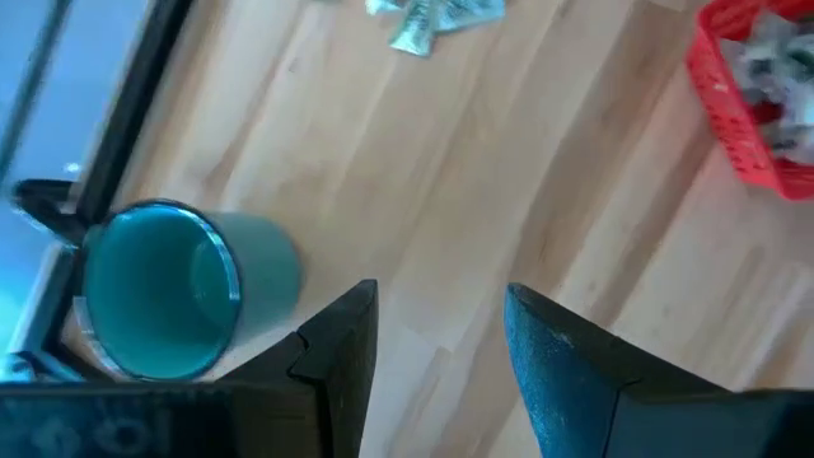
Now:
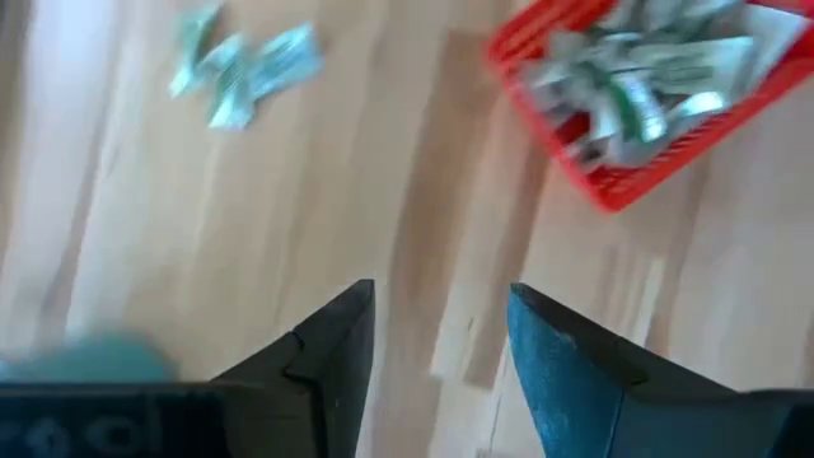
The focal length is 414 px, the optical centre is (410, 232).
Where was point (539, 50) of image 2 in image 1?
[744, 29]
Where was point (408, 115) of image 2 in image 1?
[579, 76]
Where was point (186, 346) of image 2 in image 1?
[318, 249]
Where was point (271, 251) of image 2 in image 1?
[416, 179]
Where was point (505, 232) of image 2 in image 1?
[650, 208]
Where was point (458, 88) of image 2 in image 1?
[636, 59]
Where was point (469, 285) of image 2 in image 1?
[601, 252]
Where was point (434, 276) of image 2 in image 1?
[567, 235]
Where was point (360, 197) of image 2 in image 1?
[513, 146]
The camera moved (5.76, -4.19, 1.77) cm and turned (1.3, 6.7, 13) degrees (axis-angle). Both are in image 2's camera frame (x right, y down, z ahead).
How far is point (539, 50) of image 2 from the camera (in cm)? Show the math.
Match in image 1: (744, 29)
Lens distortion: small
Corrected for the turn = (744, 29) rotated by (-1.3, -6.7, -13) degrees = (621, -4)
Parallax in x = 621 − 539 = 82 px
Pixels from centre = 621 − 410 = 211 px
Depth = (focal length × move right − pixels from centre × move ahead) ÷ parallax = (414 × 5.76 − 211 × 1.77) ÷ 82 = (2384.64 − 373.47) ÷ 82 = 2011.17 ÷ 82 = 24.5 cm
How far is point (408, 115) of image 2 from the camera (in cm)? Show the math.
Match in image 1: (579, 76)
Lens distortion: small
Corrected for the turn = (579, 76) rotated by (-1.3, -6.7, -13) degrees = (488, 65)
Parallax in x = 488 − 408 = 80 px
Pixels from centre = 488 − 410 = 78 px
Depth = (focal length × move right − pixels from centre × move ahead) ÷ parallax = (414 × 5.76 − 78 × 1.77) ÷ 80 = (2384.64 − 138.06) ÷ 80 = 2246.58 ÷ 80 = 28.1 cm
